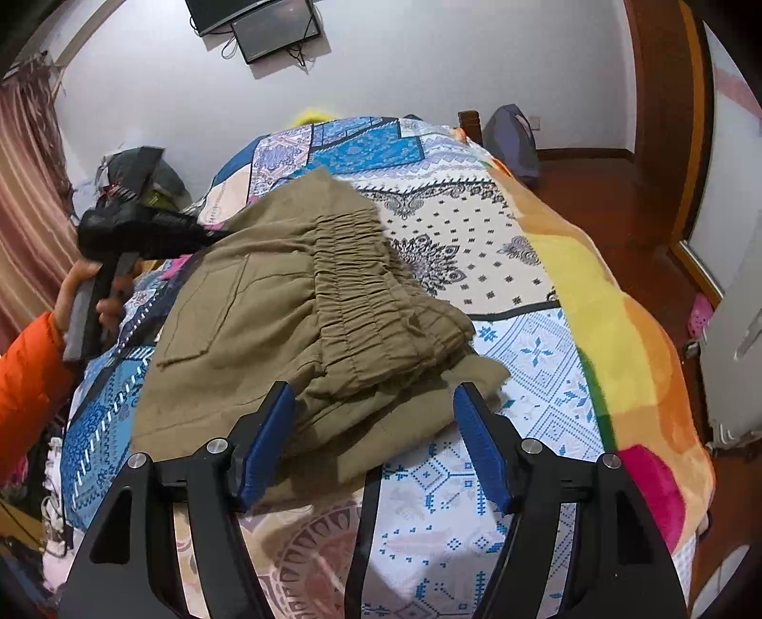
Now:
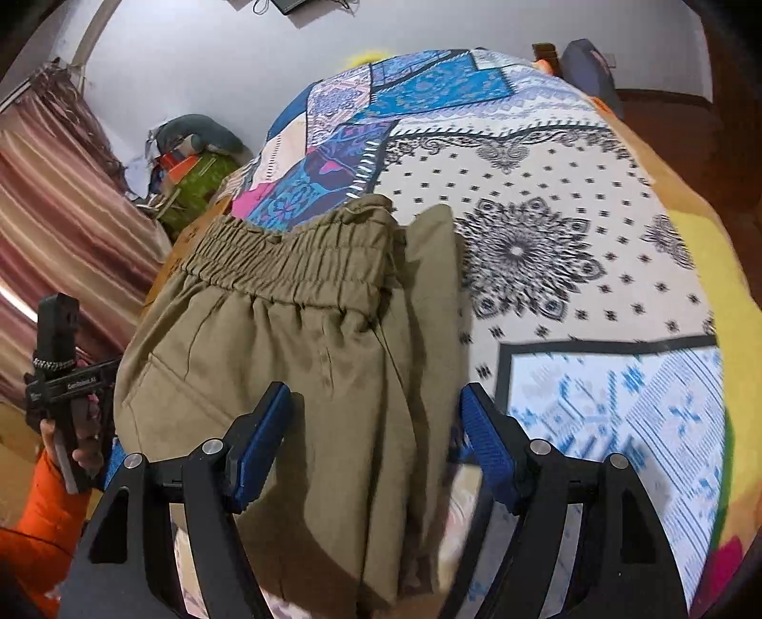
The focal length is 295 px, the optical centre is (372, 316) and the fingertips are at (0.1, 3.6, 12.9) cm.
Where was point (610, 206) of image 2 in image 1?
[478, 235]
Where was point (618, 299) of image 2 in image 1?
[474, 291]
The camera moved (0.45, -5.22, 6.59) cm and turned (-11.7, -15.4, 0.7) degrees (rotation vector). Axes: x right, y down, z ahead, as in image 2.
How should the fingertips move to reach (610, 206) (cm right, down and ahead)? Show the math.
Same point in image 1: (478, 235)
Lens distortion: too large to triangulate
Depth ≈ 13.6 cm
Right of the camera ≈ 15.7 cm
Down from the camera ≈ -7.2 cm
From the fingertips = (right, down, depth) - fingertips = (15.7, -7.2, 13.6) - (0.1, 3.6, 12.9) = (15.6, -10.8, 0.7) cm
Is that point where the fingertips would close? no
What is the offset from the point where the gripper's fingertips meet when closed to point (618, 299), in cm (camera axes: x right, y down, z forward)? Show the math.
Same point in image 1: (474, 291)
Lens distortion: large, but it has little effect on this depth
With the camera's turn undone = (474, 291) rotated by (11.7, 15.4, -0.7) degrees = (581, 217)
Parallax in y = 217 - 299 = -82 px
Pixels from centre = 217 - 316 = -99 px
Depth = (focal length * move down - pixels from centre * move ahead) / parallax = (295 * (-5.22) - (-99) * 6.59) / (-82) = (-1539.9 - (-652.41)) / (-82) = -887.49 / (-82) = 10.8 cm
Right of the camera ≈ 12.2 cm
Down from the camera ≈ -0.8 cm
From the fingertips = (right, down, depth) - fingertips = (12.2, -0.8, 10.8) - (0.1, 3.6, 12.9) = (12.1, -4.4, -2.1) cm
Is that point where the fingertips would close? no
